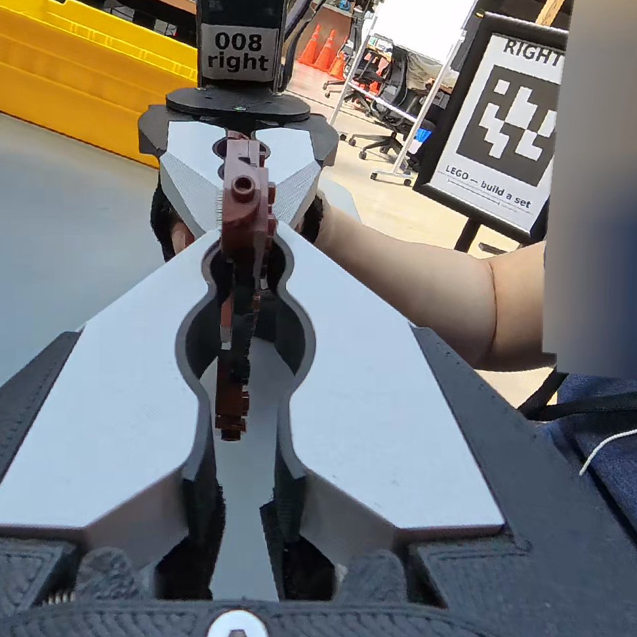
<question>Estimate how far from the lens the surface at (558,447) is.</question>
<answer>33.3 centimeters.</answer>
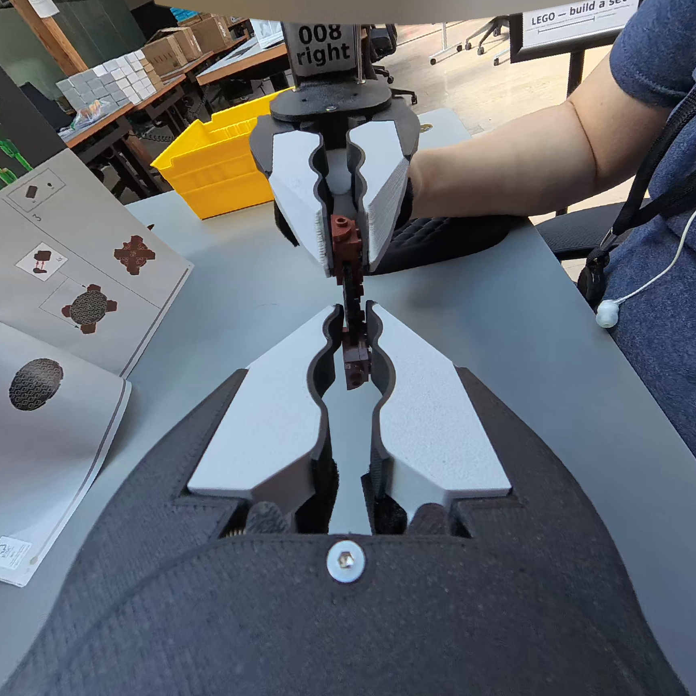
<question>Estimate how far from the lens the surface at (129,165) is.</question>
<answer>297.4 centimeters.</answer>
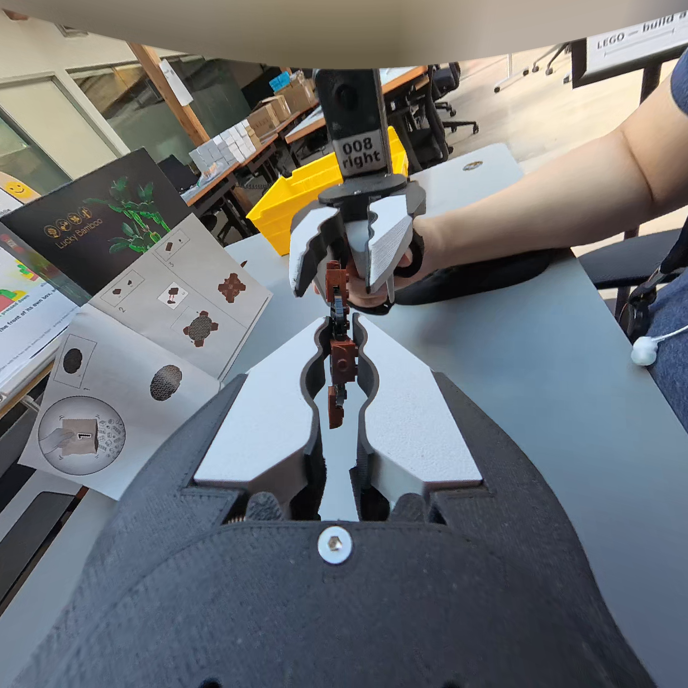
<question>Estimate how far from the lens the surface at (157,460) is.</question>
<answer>6.9 centimeters.</answer>
